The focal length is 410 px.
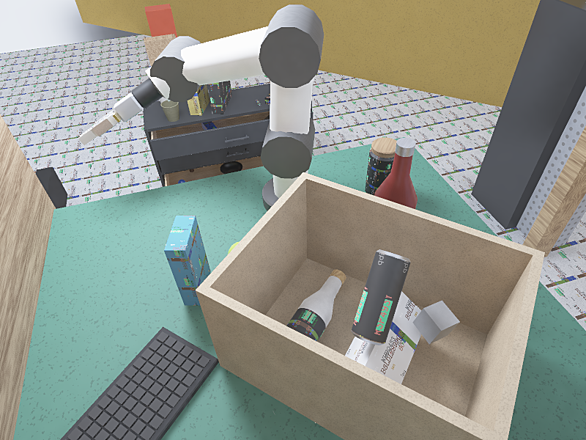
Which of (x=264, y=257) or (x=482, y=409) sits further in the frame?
(x=264, y=257)

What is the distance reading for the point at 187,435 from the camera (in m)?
0.630

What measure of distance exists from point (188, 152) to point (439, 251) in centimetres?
148.4

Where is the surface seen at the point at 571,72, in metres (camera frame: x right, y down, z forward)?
(1.113, -0.589, 1.627)

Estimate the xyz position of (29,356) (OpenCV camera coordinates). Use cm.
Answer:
(-47.5, 24.6, 73.5)

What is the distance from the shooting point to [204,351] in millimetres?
717

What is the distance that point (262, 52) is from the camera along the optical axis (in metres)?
0.707

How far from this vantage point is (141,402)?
2.149ft

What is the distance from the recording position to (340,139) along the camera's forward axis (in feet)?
9.473

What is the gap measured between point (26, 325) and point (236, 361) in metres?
0.418

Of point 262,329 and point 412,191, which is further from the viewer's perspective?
point 412,191

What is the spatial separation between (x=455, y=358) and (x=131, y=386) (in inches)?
21.62

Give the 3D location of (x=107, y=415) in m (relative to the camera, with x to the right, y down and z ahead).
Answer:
(-0.291, 0.306, 0.640)

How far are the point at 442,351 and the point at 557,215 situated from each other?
146.5 cm

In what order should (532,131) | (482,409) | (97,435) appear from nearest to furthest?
(482,409), (97,435), (532,131)

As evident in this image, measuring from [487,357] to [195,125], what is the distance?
1813 mm

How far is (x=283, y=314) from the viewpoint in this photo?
779mm

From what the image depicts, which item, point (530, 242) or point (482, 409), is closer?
point (482, 409)

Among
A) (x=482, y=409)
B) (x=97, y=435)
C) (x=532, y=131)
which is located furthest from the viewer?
(x=532, y=131)

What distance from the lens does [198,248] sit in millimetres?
772

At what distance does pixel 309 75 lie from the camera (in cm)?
72.7

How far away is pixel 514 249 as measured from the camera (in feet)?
1.951

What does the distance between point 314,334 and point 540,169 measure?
174.3 centimetres
